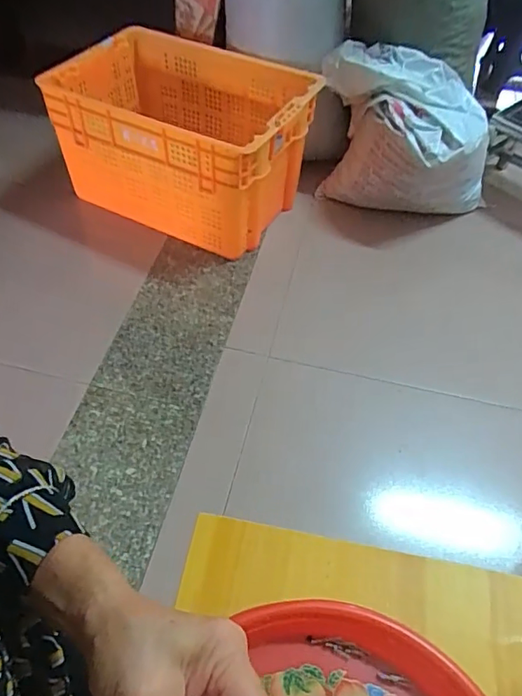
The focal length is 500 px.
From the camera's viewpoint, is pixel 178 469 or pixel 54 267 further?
pixel 54 267

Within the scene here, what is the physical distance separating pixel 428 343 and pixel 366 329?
0.570 ft

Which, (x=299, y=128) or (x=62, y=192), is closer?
(x=299, y=128)

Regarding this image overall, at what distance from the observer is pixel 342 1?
4.634 feet

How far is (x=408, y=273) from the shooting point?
1438 mm

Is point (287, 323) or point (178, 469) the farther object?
point (287, 323)

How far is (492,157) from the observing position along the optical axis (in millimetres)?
1668

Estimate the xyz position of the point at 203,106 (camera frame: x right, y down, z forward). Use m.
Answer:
(-0.175, -0.724, 1.570)

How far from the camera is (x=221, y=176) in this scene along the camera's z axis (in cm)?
115.8

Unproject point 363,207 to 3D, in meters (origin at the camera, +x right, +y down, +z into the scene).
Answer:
(0.300, -0.412, 1.534)

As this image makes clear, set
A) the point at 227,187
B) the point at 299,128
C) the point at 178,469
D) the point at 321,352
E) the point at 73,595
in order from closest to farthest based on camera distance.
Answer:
the point at 73,595, the point at 178,469, the point at 227,187, the point at 299,128, the point at 321,352

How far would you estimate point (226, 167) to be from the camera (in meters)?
1.13

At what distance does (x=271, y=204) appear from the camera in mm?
1387

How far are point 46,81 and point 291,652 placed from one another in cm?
136.7

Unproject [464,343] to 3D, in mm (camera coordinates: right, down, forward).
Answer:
(533, -10, 1348)

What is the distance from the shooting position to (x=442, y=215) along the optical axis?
154.4 cm

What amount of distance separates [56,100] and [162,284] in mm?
517

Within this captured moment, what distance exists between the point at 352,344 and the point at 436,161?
494 millimetres

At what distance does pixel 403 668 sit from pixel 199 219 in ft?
3.79

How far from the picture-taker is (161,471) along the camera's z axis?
0.94 m

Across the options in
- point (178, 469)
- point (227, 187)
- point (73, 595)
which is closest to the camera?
point (73, 595)

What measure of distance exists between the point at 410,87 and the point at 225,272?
0.67 m

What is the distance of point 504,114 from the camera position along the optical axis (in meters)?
1.54
